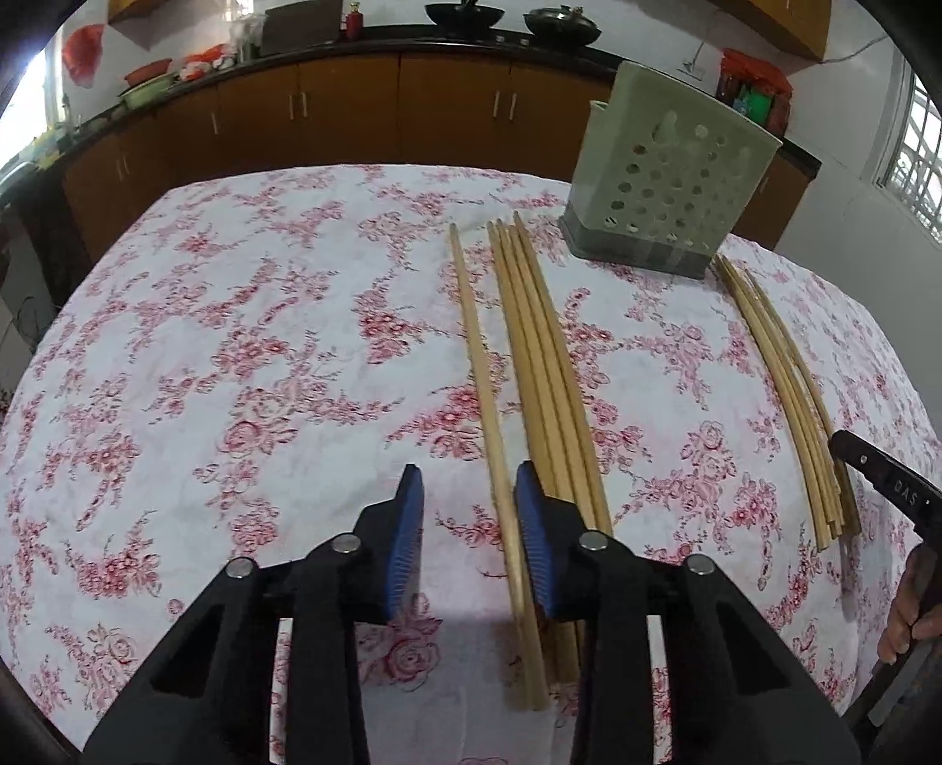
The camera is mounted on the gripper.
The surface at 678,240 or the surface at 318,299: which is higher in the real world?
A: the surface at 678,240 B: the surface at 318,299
A

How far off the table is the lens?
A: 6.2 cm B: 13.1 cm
B

